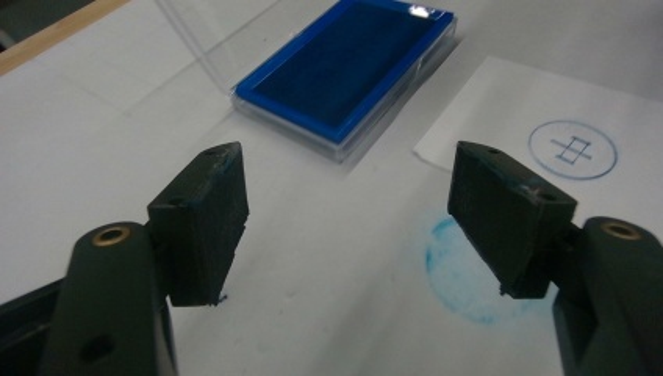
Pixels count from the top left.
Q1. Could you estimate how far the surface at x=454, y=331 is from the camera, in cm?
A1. 13.3 cm or so.

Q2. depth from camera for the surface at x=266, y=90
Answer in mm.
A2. I'd say 209 mm.

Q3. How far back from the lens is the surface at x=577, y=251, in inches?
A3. The depth is 2.8 in.

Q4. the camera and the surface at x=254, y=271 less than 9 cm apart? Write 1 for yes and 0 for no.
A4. 0

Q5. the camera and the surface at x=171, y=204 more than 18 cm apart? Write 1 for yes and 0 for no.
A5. 0

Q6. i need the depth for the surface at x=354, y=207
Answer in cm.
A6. Close to 17.0 cm.

